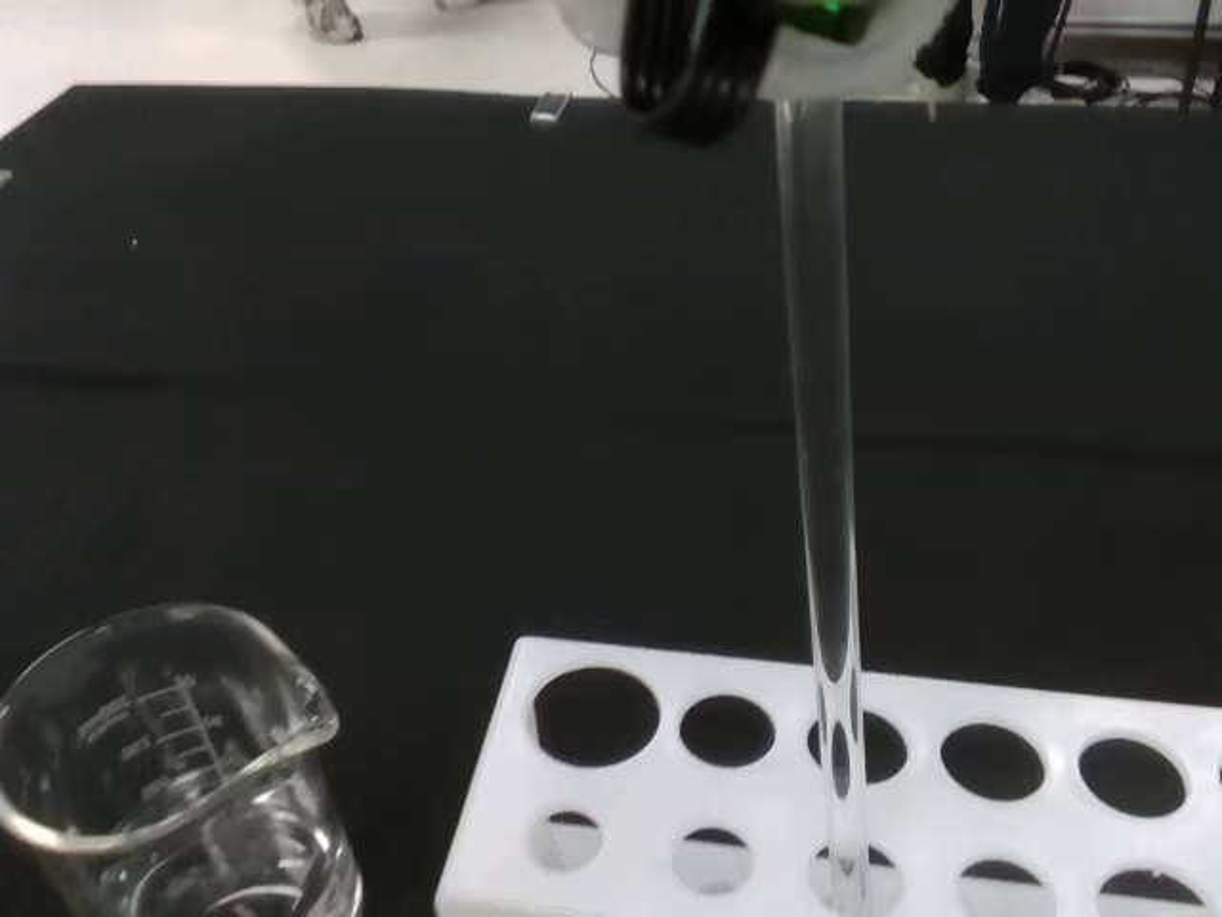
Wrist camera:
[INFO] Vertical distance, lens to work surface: 300 mm.
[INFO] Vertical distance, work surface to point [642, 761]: 88 mm.
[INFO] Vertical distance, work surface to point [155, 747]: 54 mm.
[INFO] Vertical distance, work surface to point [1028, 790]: 84 mm.
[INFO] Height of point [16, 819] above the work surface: 95 mm.
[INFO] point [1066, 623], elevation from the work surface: 0 mm.
